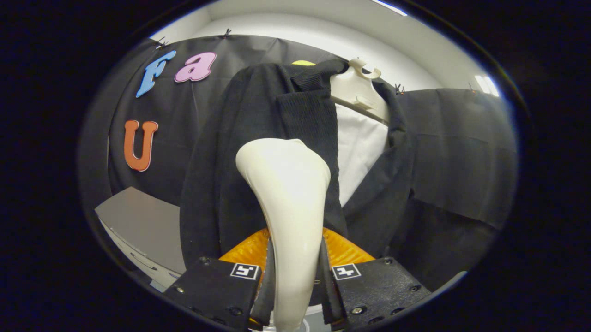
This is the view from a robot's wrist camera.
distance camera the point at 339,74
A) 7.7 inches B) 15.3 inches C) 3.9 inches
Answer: A
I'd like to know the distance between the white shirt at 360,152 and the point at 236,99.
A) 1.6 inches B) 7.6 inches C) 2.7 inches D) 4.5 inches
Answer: B
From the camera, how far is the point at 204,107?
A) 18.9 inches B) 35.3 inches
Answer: A
